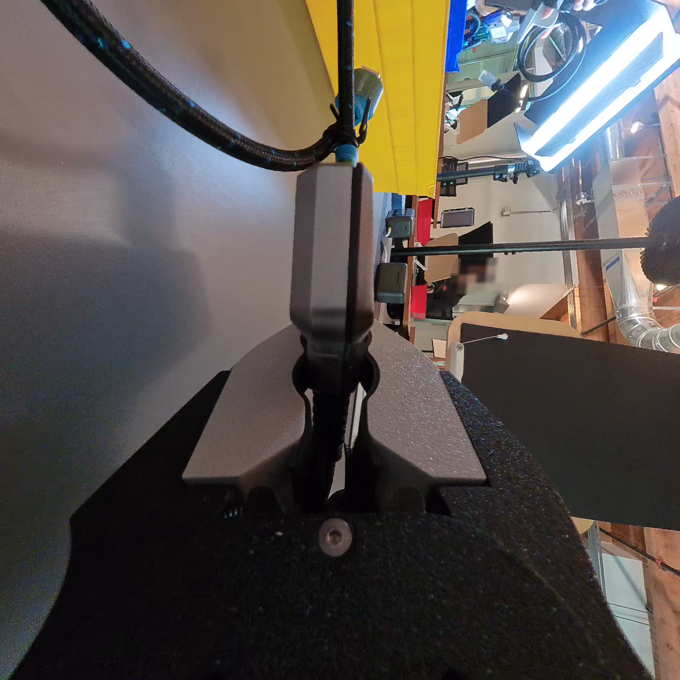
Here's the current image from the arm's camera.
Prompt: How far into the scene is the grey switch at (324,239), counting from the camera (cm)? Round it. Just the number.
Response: 7

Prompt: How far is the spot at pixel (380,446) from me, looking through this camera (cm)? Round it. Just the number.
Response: 7

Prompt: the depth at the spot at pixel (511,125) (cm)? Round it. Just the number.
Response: 487

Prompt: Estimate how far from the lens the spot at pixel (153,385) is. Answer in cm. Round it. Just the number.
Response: 11

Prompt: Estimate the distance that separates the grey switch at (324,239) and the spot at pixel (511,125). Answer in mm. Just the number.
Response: 6692

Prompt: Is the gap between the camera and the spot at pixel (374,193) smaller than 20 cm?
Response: no

